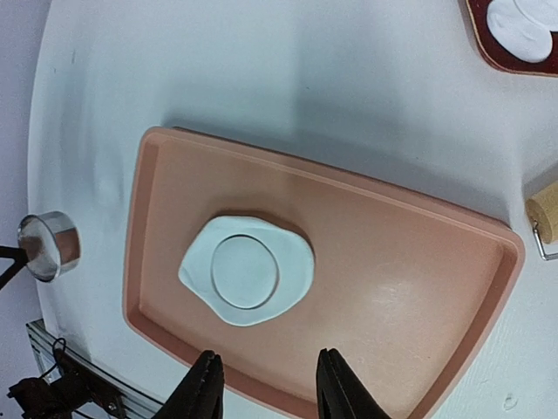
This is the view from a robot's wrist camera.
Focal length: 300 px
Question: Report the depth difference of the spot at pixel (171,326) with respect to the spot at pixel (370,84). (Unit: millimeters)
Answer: 79 mm

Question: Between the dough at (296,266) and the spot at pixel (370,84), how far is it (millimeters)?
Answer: 162 mm

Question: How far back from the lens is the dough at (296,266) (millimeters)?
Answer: 240 mm

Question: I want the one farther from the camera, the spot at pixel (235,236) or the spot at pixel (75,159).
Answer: the spot at pixel (75,159)

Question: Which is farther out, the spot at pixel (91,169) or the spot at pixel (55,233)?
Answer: the spot at pixel (91,169)

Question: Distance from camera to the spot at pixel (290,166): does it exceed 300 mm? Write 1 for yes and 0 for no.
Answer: 0

